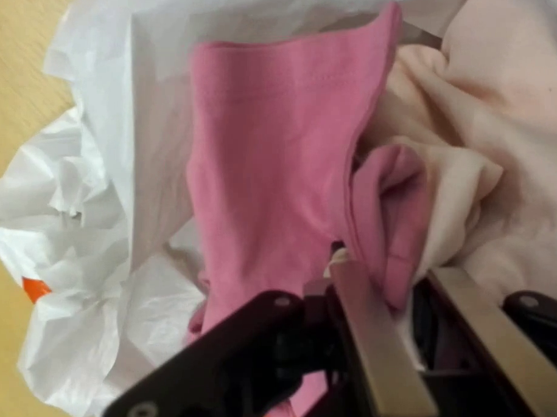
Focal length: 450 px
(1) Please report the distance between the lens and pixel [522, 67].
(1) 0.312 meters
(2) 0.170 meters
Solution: 2
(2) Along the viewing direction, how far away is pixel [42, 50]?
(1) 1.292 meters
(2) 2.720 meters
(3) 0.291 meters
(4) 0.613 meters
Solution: 3
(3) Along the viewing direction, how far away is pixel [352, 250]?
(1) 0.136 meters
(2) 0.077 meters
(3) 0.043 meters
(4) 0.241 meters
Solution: 1
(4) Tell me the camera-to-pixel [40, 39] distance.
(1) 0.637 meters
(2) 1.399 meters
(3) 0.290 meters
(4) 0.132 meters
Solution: 3
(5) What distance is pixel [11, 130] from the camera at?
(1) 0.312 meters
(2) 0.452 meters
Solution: 1
